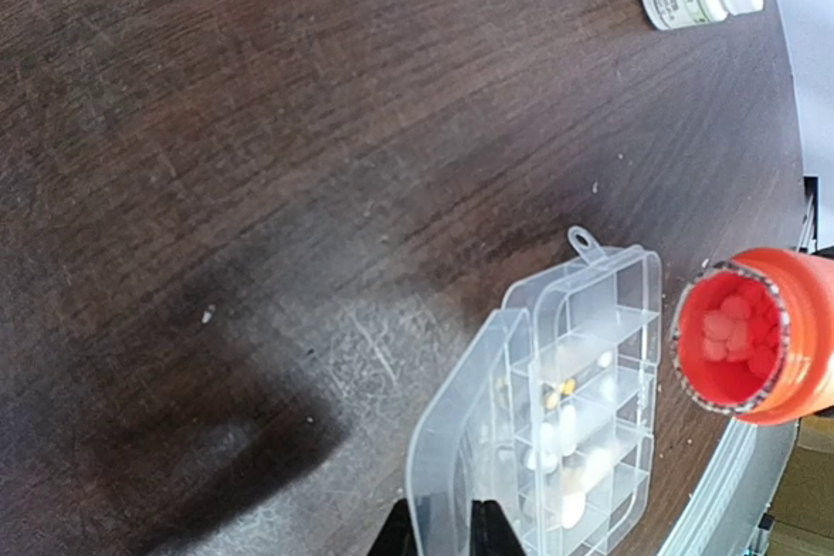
<question>Would nudging the camera leftward bring the orange bottle near <810, 355> closer to the middle of the view?</question>
<answer>no</answer>
<question>If each half of the frame held a separate inventory, which half's inventory, left or right, would contain the orange bottle near <810, 355>?</question>
<answer>right</answer>
